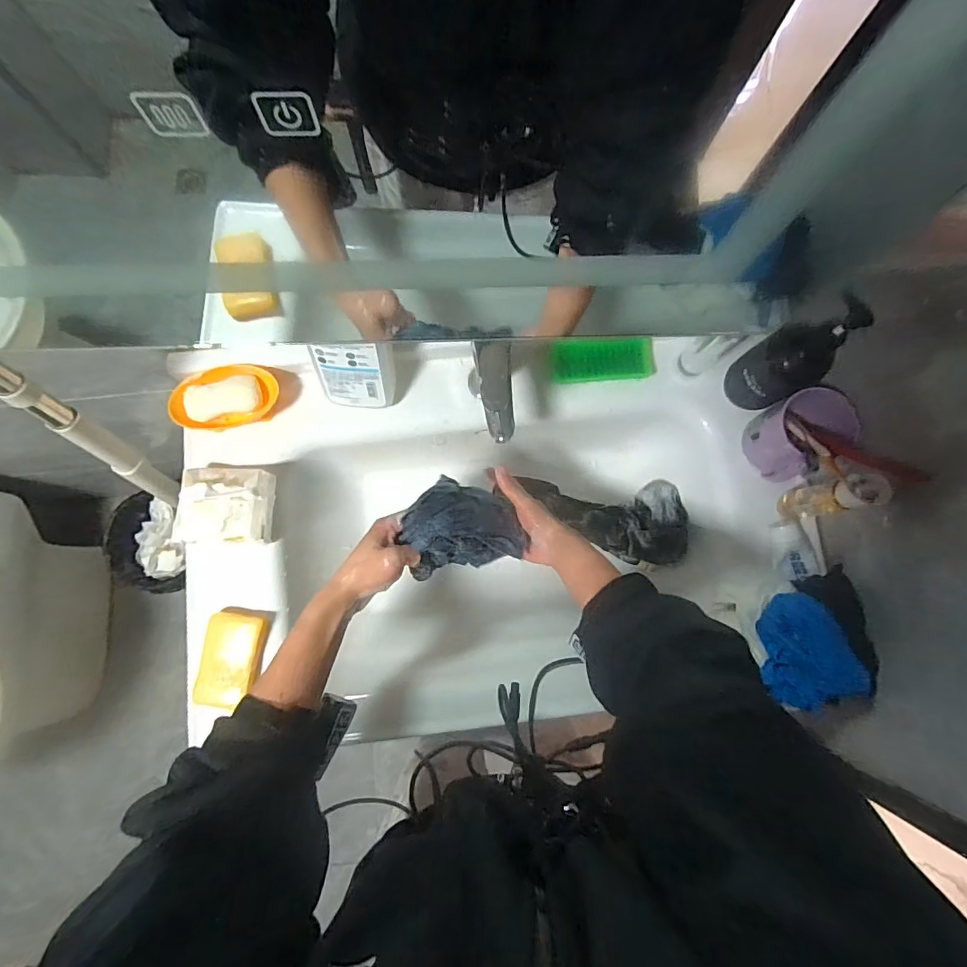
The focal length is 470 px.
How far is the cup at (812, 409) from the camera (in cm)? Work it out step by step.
Edges: (749, 463), (851, 402)
Actual span ≈ 14.6 cm
Span in pixels = √((851 - 749)² + (463 - 402)²) = 119 px
Distance from the camera = focal length × actual span / span in pixels = 470 × 14.6 / 119 = 57.7 cm
